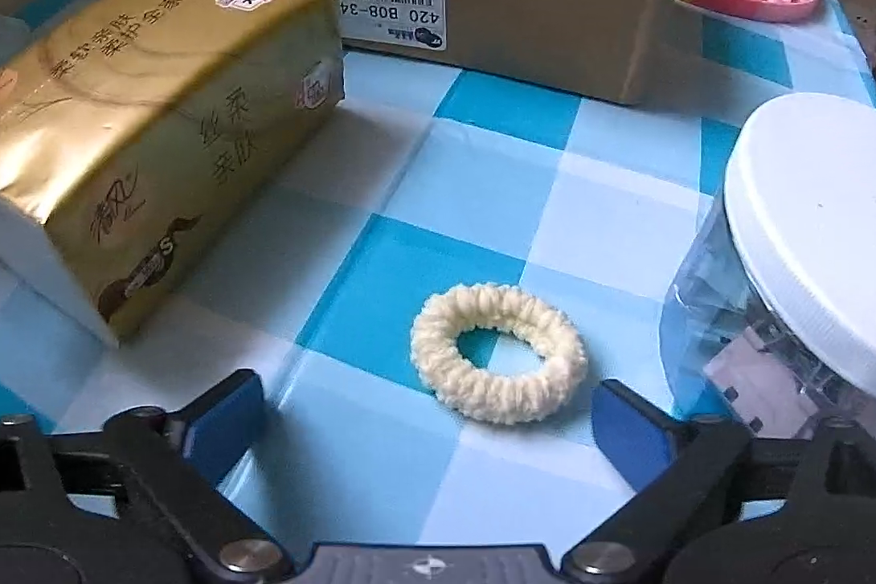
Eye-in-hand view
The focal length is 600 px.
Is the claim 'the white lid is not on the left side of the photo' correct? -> Yes.
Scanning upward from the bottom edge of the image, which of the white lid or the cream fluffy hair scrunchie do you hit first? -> The cream fluffy hair scrunchie.
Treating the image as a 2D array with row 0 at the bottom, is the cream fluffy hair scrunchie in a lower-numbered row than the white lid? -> Yes.
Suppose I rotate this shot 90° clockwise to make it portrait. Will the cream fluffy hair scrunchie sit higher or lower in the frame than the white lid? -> Higher.
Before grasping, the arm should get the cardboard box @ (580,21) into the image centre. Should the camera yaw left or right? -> Right.
